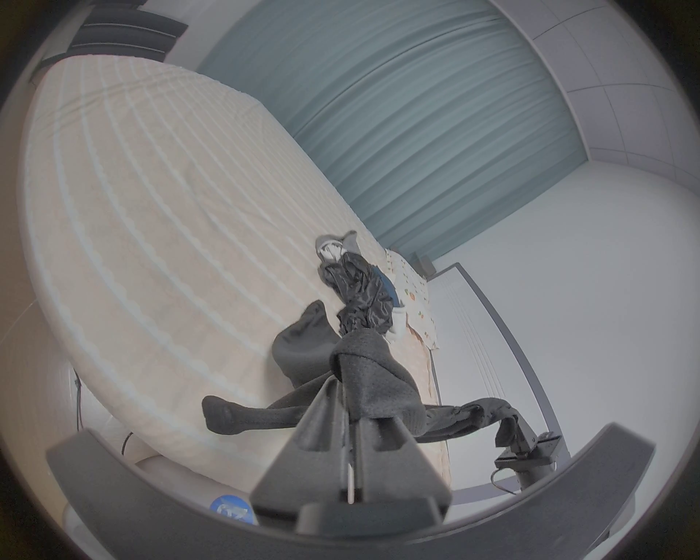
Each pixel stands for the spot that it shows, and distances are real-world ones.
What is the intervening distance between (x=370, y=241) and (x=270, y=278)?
0.944 meters

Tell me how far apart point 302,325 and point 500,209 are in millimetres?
2000

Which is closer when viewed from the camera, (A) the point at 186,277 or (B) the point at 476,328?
(A) the point at 186,277

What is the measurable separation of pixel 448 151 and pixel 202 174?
170.8 cm

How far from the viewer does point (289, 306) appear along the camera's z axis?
1.270 feet

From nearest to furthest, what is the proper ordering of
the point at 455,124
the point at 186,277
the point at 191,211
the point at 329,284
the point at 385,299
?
the point at 186,277, the point at 191,211, the point at 329,284, the point at 385,299, the point at 455,124

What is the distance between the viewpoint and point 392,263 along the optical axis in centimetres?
127.5

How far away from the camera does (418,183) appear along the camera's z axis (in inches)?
57.44

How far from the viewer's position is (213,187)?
0.352 metres

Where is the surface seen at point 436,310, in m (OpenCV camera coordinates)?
(0.598, 0.208, 1.202)

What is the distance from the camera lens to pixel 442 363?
2.873ft

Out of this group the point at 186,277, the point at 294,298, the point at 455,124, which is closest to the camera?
the point at 186,277

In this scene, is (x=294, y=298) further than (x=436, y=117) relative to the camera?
No

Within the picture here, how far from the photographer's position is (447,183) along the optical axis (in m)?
1.411

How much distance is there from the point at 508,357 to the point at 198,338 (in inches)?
41.63

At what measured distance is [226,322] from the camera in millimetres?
260

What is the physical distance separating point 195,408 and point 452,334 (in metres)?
1.131

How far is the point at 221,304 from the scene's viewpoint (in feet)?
0.875

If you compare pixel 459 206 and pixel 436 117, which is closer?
pixel 436 117

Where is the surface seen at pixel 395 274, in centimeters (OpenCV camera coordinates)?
(28.7, -3.2, 112.9)

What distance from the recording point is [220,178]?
1.262 feet

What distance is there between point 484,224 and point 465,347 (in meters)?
1.301

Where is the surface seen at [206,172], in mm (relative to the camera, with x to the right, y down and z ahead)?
(-339, -256, 350)
